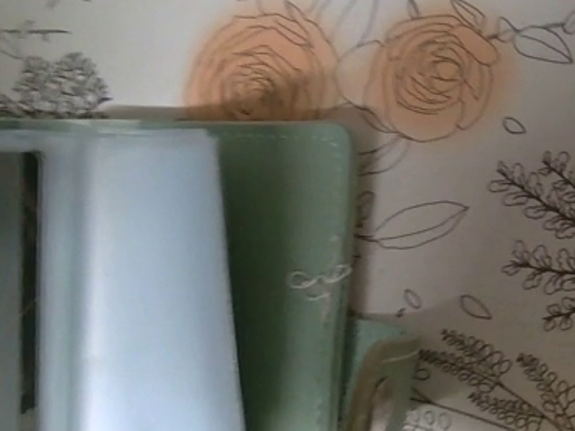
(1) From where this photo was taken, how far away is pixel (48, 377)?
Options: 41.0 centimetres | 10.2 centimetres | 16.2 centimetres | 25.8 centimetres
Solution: 16.2 centimetres
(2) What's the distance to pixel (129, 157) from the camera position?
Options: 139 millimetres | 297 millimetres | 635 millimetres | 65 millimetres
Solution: 139 millimetres
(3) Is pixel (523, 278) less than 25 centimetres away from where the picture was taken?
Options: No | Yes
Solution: Yes
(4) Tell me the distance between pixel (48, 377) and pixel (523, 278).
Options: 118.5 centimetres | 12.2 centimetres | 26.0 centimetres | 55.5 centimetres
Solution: 12.2 centimetres
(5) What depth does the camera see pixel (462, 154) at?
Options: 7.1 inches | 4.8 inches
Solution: 4.8 inches
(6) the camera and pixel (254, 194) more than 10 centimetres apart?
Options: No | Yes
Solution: Yes
